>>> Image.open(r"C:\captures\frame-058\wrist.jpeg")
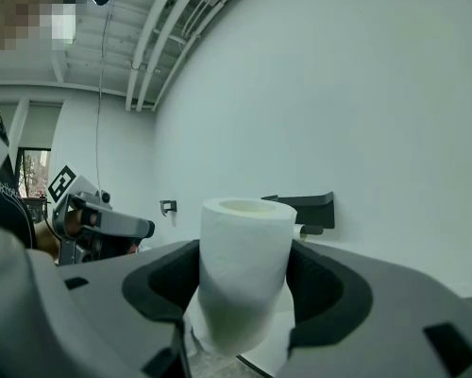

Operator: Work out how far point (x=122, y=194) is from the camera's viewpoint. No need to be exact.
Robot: 1742 mm.
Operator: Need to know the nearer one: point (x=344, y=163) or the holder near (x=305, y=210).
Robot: Point (x=344, y=163).
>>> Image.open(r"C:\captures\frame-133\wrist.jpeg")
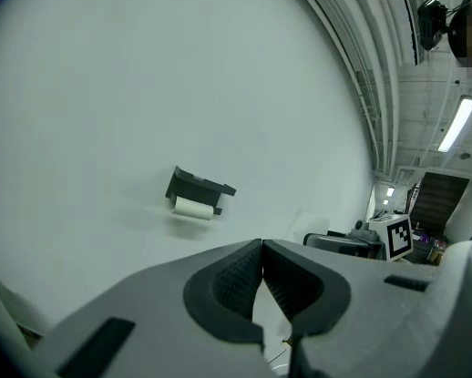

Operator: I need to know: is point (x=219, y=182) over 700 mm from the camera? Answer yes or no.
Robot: No.
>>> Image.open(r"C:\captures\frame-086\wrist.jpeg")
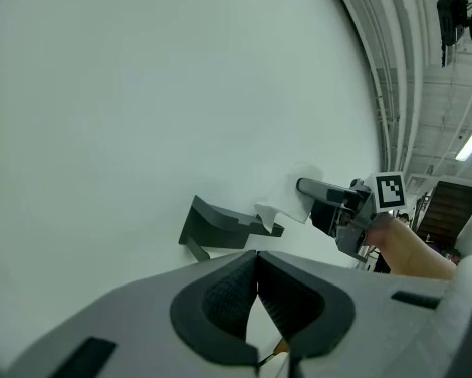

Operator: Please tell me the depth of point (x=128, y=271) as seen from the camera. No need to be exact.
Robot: 224 mm.
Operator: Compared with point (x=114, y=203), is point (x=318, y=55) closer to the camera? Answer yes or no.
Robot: No.
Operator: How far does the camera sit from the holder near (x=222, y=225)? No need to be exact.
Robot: 207 mm.
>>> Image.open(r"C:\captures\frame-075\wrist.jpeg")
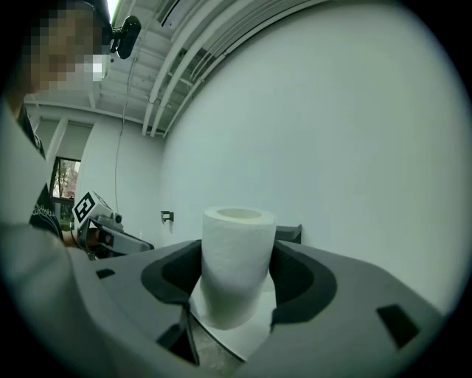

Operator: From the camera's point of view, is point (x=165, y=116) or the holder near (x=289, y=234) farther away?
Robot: Point (x=165, y=116).
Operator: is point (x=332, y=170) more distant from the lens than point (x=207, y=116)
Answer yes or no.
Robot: No.
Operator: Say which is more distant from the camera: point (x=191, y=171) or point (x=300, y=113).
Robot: Point (x=191, y=171).
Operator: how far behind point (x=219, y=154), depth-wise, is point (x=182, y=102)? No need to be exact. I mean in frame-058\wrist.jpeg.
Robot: 416 mm.
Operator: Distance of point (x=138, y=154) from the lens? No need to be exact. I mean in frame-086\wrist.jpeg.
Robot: 204 mm.
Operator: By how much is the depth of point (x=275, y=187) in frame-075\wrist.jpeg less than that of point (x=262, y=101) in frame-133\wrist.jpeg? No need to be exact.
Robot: 128 mm.
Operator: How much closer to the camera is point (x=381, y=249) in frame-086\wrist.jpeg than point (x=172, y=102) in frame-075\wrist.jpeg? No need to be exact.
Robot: 1286 mm.
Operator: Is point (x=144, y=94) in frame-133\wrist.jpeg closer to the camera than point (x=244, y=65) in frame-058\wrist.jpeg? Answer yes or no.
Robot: Yes.
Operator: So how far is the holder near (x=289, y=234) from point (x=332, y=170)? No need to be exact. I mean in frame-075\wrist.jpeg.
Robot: 197 mm.
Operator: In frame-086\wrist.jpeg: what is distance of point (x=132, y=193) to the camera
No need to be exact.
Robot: 211 mm.
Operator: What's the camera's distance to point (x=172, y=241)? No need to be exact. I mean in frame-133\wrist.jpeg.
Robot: 434 mm.
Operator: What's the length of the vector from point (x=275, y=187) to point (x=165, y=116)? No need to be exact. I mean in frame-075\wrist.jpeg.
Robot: 2376 mm.
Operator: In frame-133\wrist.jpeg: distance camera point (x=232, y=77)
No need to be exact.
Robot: 392 mm.
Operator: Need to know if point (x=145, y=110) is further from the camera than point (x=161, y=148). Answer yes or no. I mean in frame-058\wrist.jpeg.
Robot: Yes.
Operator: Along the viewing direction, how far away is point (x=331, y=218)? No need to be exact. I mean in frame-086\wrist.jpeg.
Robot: 259 mm.
